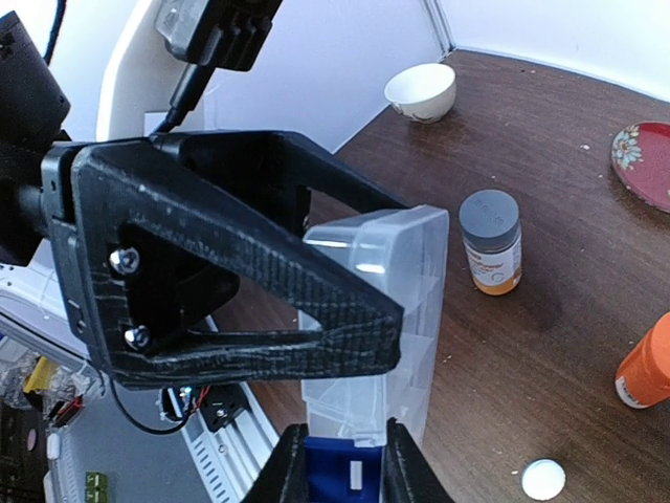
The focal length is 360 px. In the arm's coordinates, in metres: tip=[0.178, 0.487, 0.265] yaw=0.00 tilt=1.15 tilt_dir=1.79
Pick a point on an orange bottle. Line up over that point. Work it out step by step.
Orange bottle: pixel (631, 381)
Going straight down, the gripper lands at: (345, 439)
Offset right in the picture ≈ 0.151 m
Offset up in the picture ≈ 0.027 m
Picture right, in the arm's axes = (cos(yaw), sin(yaw)) = (cos(0.00), sin(0.00)) = (1.000, 0.000)
Picture up, in the arm's axes = (-sin(yaw), cos(yaw)) = (0.000, 1.000)
Move = offset right × picture right + offset up × picture up = 0.151 × (1.000, 0.000) + 0.027 × (0.000, 1.000) = (0.151, 0.027) m
New position = tip + move = (0.178, 0.487) + (0.151, 0.027) = (0.329, 0.514) m
Distance to move = √(0.151² + 0.027²) = 0.153 m
Already lined up (within 0.02 m)? 0.153 ≥ 0.02, so no
